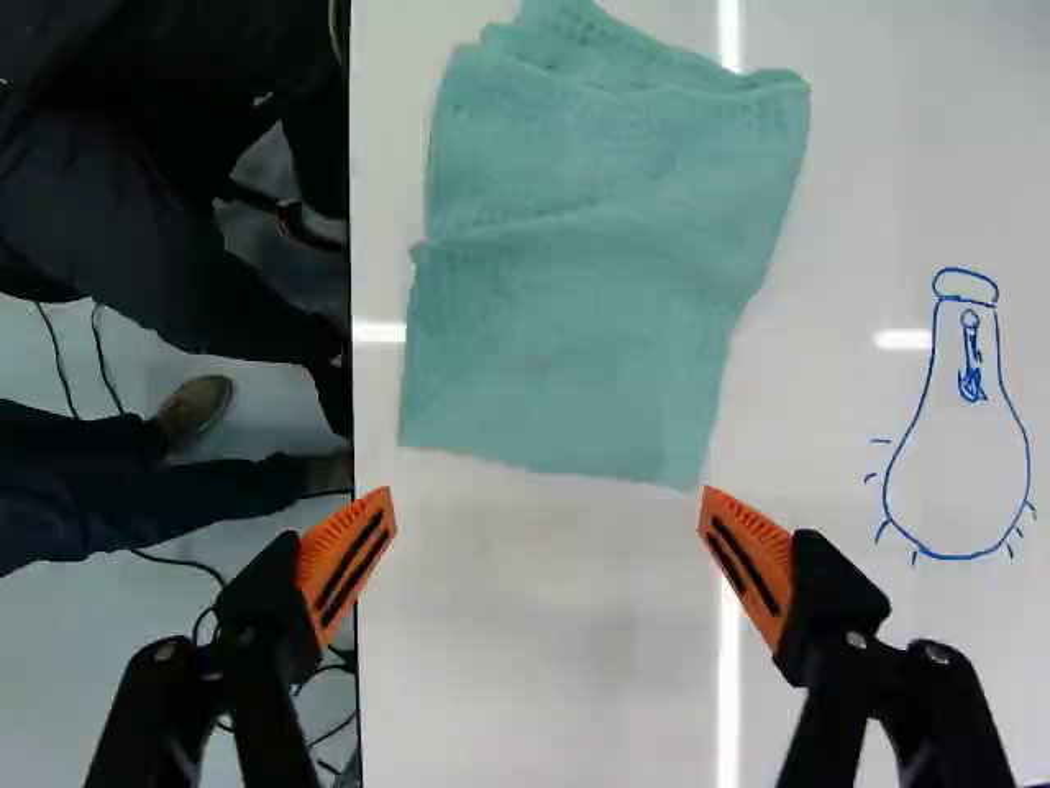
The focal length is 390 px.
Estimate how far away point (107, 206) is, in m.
0.40
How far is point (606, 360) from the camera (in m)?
0.20
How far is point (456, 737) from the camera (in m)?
0.21
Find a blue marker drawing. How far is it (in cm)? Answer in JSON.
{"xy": [957, 476], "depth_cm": 22.1}
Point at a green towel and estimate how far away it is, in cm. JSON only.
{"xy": [611, 173], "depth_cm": 19.6}
